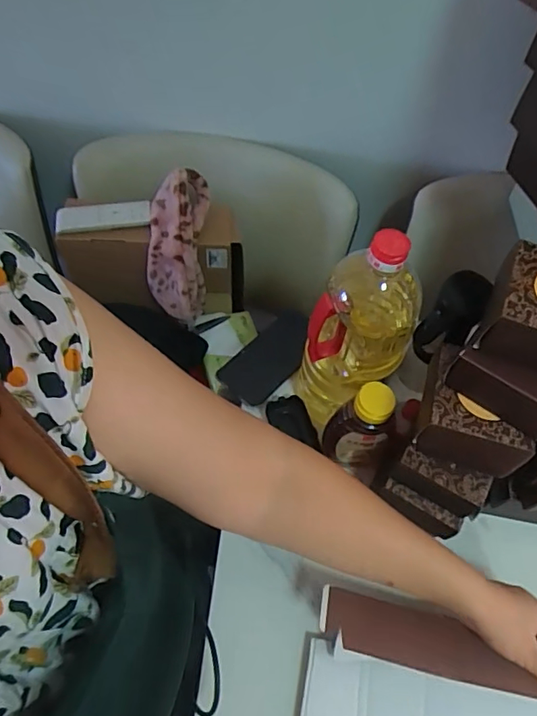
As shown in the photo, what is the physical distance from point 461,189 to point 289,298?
1.095 ft

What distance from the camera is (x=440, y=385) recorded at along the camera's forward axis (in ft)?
1.449

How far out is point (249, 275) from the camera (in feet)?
3.013

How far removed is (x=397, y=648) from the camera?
1.526ft

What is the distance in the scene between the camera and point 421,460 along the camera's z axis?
50.0cm

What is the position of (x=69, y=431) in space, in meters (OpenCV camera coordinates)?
(-0.107, 0.039, 0.272)

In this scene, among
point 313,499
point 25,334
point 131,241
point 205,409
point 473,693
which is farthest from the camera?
point 131,241

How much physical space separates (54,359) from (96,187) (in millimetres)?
671

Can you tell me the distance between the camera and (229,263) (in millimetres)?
786

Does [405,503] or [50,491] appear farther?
[405,503]

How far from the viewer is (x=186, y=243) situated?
72.2 centimetres

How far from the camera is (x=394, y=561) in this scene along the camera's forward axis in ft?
1.427

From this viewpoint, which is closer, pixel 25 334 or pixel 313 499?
pixel 25 334

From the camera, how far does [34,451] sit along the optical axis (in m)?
0.254

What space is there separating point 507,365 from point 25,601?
0.371m

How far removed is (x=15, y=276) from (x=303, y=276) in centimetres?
67.6

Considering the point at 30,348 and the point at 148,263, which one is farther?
the point at 148,263

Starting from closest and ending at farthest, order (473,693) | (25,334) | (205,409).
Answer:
(25,334), (205,409), (473,693)

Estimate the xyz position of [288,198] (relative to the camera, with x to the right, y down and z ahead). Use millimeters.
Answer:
(32, -255, 812)

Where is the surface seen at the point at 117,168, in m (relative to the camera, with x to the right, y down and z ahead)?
(-0.246, -0.309, 0.824)

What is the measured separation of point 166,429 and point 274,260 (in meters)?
0.614

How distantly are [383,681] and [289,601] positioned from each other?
0.386 feet

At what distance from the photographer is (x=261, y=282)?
921 mm
